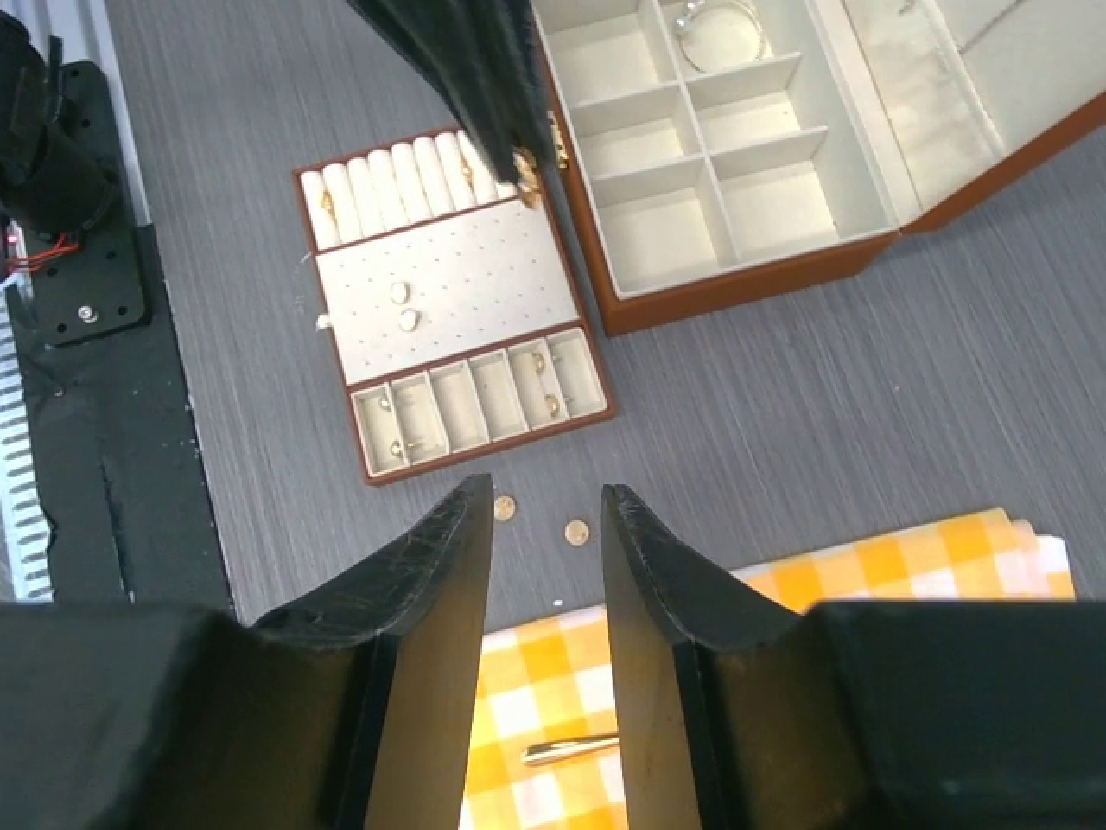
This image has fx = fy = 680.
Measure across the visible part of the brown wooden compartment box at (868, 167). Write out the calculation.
Physical span: about 23.8 cm
Endpoints: (567, 167), (1032, 167)
Span in the image = 1032 - 567 = 465 px
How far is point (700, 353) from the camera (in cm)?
43.4
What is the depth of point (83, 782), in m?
0.029
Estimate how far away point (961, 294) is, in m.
0.438
